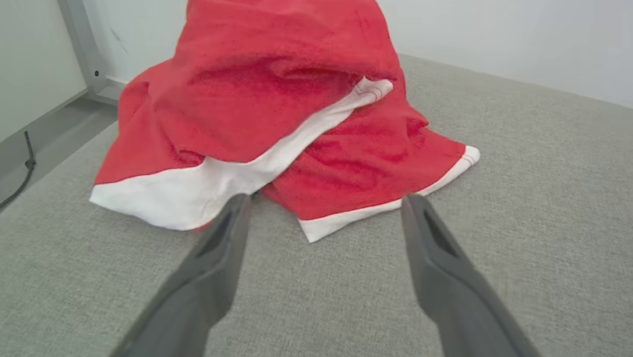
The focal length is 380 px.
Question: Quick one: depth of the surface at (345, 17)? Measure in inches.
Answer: 9.1 inches

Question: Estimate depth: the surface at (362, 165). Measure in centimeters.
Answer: 24.0 centimeters

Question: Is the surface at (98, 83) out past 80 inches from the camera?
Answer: No

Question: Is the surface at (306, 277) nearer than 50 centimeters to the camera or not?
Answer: Yes

